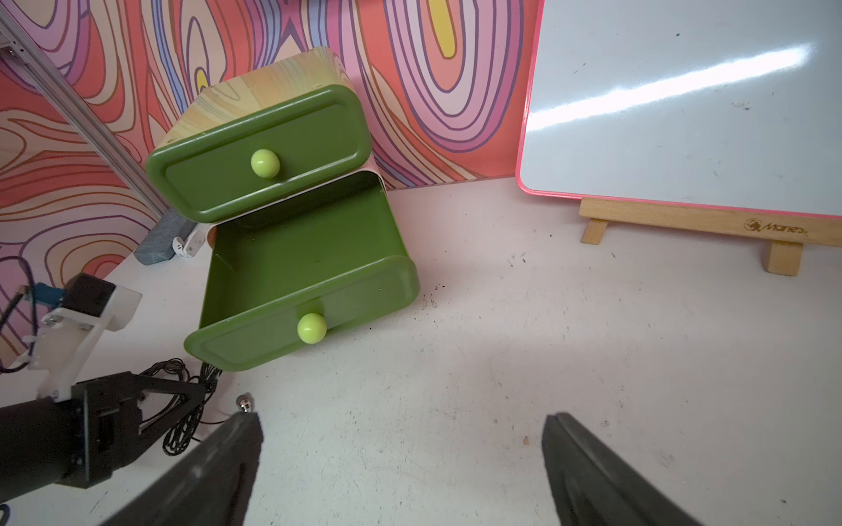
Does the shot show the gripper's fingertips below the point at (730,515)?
No
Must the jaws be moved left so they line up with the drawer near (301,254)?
Yes
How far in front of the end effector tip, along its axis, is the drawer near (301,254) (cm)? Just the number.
26.2
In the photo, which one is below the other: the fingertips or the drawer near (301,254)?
The fingertips
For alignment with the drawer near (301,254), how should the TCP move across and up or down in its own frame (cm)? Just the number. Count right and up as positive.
-13.2, -6.6
